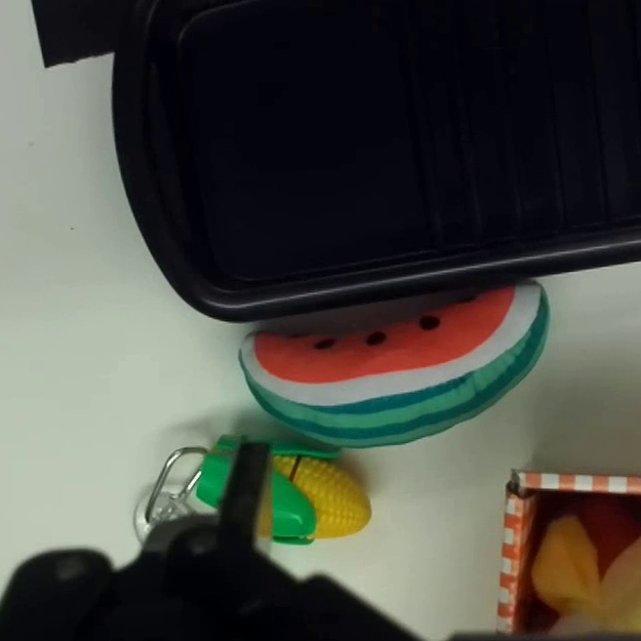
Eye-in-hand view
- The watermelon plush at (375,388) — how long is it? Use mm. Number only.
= 121
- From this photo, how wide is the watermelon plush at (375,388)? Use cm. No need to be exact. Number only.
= 5
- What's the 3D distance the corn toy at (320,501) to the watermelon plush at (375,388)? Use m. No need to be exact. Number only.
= 0.07
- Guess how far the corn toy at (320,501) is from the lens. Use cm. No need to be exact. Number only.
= 33
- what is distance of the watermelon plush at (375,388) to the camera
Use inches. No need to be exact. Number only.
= 12
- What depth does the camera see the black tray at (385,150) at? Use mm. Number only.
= 332
